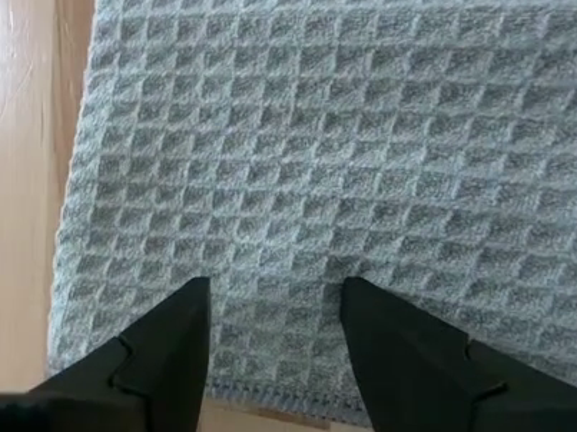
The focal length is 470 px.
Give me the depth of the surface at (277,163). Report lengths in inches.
4.0 in.
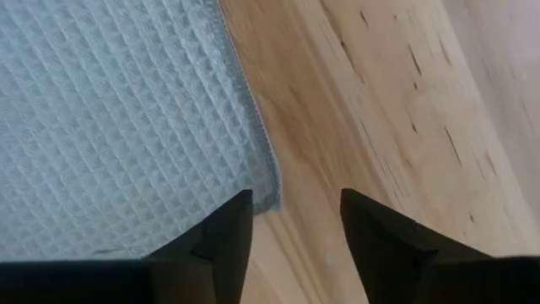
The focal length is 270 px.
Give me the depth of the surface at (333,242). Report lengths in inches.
5.4 in.
